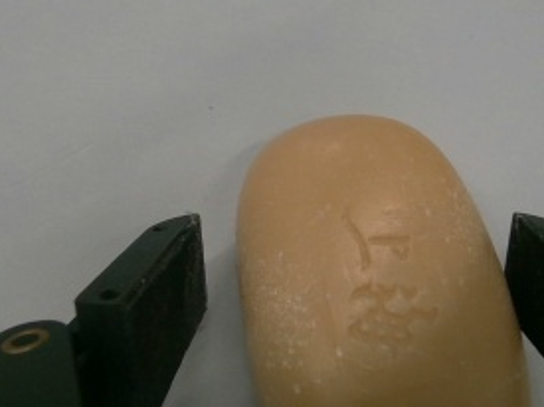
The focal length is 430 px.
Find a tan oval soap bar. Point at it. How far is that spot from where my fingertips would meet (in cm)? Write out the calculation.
Where the fingertips would meet: at (349, 240), depth ~ 11.2 cm
Tan oval soap bar: at (384, 344), depth ~ 7.9 cm
Forward = object depth - fingertip depth = 7.9 - 11.2 = -3.3 cm
Right of the fingertips ~ 0.3 cm
Down from the fingertips ~ 1.7 cm
Straight-line distance = sqrt(forward**2 + right**2 + down**2) = sqrt((-3.3)**2 + 0.3**2 + 1.7**2) = 3.7 cm
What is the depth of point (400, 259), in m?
0.086
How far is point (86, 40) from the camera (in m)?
0.140
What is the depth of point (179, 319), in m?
0.079
